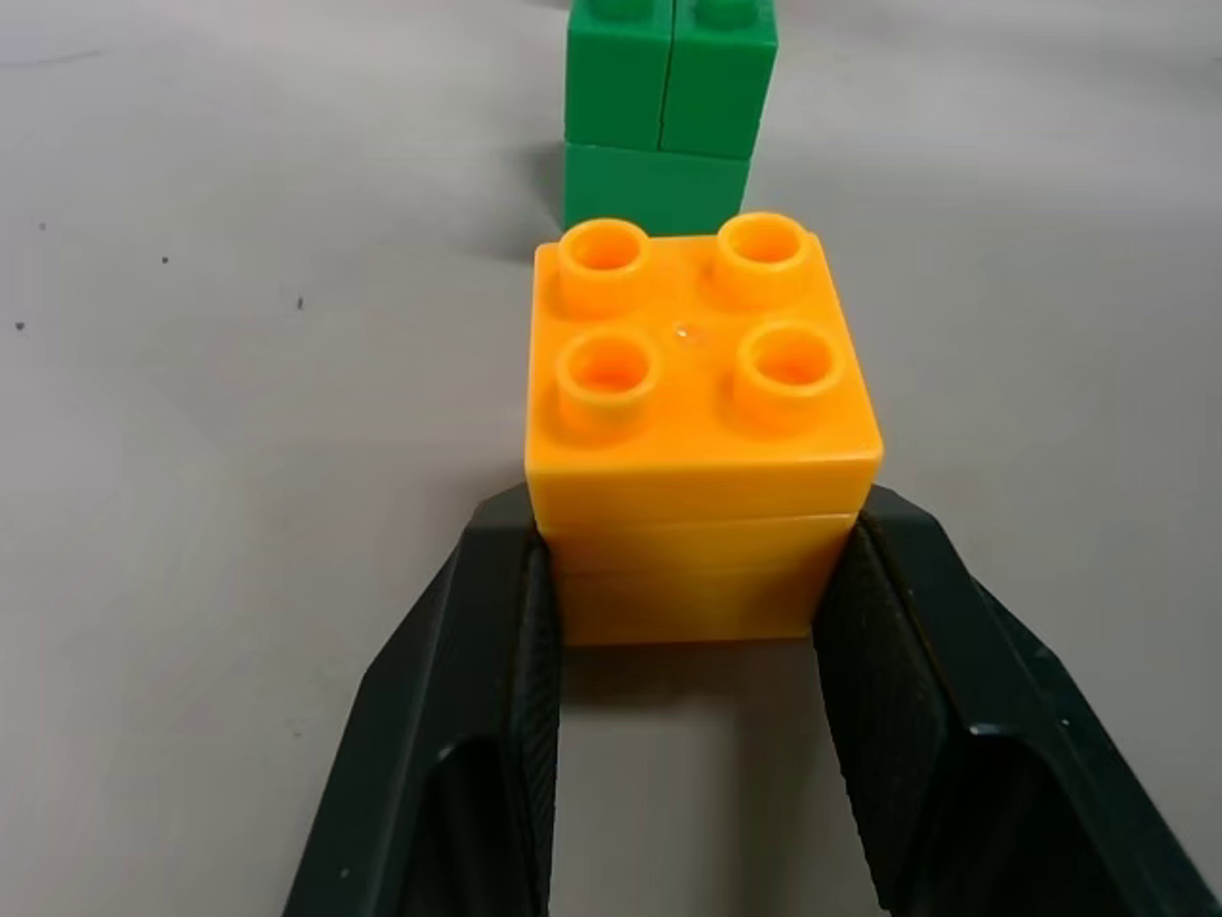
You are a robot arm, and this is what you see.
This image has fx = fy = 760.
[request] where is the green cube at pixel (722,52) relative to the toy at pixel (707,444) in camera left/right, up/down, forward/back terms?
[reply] Right 0.3 inches, up 2.2 inches and forward 1.4 inches.
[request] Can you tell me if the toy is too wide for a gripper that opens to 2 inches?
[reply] No.
